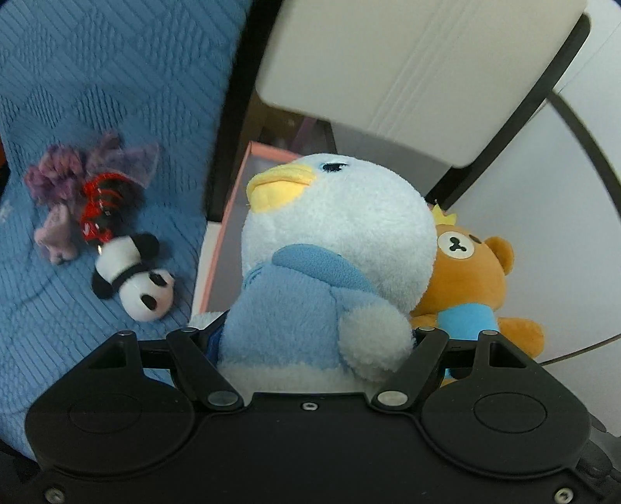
What is the depth value of the spot at pixel <209, 392> in centimetres? A rough figure will do. Return JSON.
Answer: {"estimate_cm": 6}
From this vantage point, how far off is the spot at pixel <118, 260> in centimetres? A rough figure will do. Return JSON.
Answer: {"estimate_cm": 26}
which is deeper the spot at pixel <299, 401> or the spot at pixel <79, 239>
Return JSON.
Answer: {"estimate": "spot at pixel <79, 239>"}
How far from the spot at pixel <209, 392> is the spot at pixel <467, 348> in centimetres? A rough figure will do. Return JSON.
Answer: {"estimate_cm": 8}
I want to know how far the spot at pixel <398, 107> is from the camera. Measure in centimetres. A rough figure will do. Return JSON.
Answer: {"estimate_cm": 28}
Please verify whether the lens is less than 50 centimeters from the spot at pixel <342, 109>. Return JSON.
Answer: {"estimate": true}
How far from the camera would you say the spot at pixel <467, 348> is in centimetres? A rough figure will do. Return JSON.
Answer: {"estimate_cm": 8}
